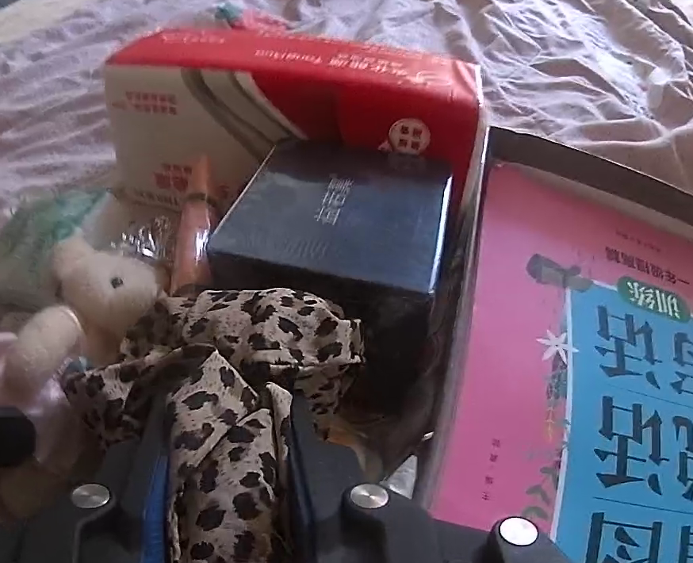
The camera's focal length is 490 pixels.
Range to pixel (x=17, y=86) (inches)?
13in from the camera.
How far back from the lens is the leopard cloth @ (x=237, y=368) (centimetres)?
About 11cm.
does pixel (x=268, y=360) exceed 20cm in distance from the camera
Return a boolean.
False
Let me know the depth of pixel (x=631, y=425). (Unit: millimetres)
Estimated at 177mm.
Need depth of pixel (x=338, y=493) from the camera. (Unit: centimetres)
8cm from the camera.
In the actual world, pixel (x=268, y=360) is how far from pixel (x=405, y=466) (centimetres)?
roughly 5cm
